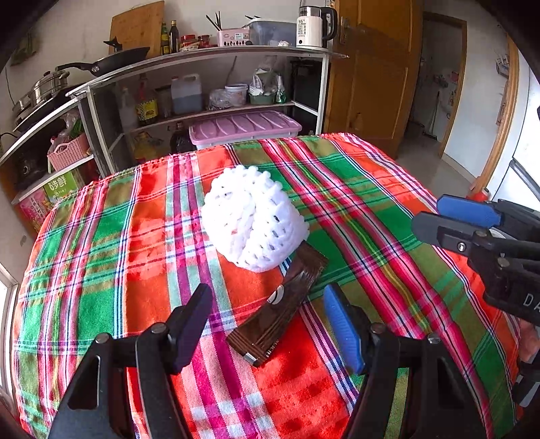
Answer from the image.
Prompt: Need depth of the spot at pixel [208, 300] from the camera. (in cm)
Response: 10.7 centimeters

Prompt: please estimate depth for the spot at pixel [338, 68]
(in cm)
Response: 78.7 centimeters

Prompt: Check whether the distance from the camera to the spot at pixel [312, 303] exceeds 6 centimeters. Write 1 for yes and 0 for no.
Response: 1

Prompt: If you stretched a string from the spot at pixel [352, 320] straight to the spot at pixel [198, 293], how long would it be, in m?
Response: 0.076 meters

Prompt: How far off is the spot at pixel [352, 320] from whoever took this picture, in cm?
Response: 7.9 centimeters

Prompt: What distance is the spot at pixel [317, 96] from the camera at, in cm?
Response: 88.0 centimeters

